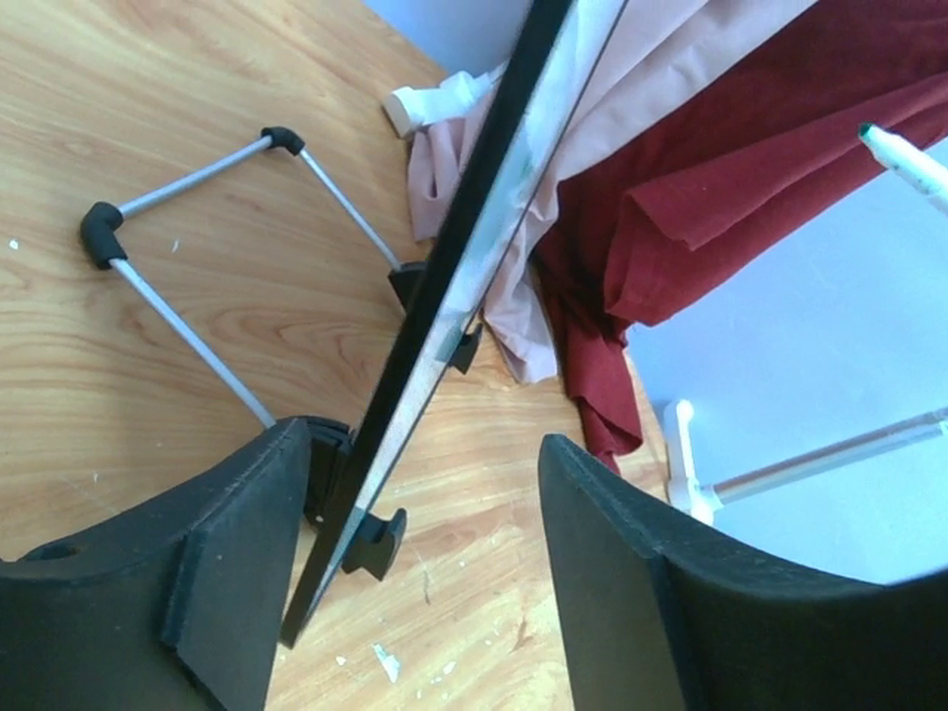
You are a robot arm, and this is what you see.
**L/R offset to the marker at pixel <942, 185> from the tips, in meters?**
That's 0.159m to the right.

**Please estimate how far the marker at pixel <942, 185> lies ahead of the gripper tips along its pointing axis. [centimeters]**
8.8cm from the fingertips.

